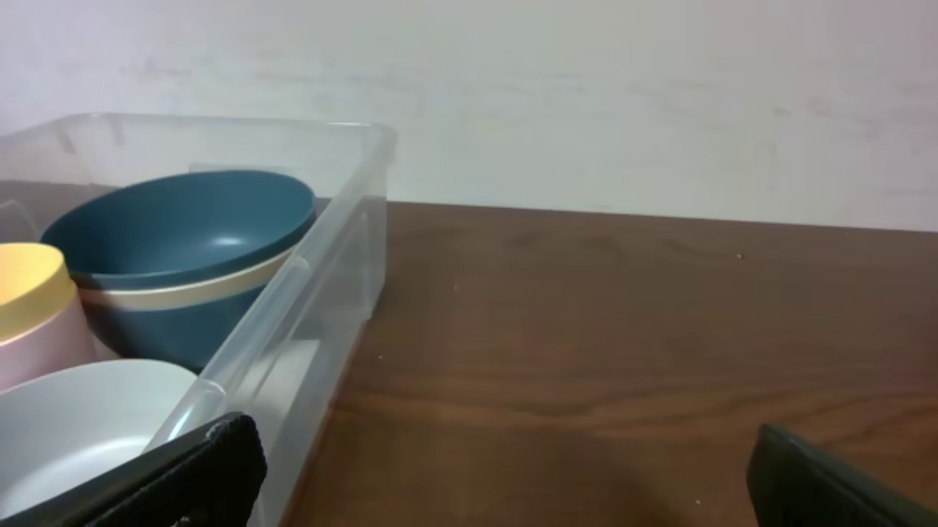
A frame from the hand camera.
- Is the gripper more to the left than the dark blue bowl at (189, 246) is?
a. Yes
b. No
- b
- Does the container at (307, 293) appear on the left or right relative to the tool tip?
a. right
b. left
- b
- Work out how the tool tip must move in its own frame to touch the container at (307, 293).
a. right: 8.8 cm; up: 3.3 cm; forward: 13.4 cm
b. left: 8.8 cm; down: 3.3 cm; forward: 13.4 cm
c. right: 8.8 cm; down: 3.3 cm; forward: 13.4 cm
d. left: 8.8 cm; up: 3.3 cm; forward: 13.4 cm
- b
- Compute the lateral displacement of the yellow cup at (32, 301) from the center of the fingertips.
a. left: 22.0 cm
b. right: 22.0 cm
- a
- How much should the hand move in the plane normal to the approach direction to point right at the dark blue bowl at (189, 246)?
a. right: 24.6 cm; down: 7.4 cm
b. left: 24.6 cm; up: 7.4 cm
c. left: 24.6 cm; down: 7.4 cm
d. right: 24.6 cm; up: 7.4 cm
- c
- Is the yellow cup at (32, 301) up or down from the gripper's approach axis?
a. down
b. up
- a
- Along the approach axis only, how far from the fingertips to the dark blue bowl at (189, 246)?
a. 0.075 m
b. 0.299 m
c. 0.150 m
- b
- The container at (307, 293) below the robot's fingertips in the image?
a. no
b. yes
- a
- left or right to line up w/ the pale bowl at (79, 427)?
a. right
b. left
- b
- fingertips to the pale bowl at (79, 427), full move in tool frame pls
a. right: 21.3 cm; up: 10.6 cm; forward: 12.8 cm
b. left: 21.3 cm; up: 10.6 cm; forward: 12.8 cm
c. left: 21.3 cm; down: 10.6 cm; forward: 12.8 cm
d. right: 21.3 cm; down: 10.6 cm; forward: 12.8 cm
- c
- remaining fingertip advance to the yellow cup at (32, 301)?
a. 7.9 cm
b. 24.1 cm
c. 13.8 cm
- c
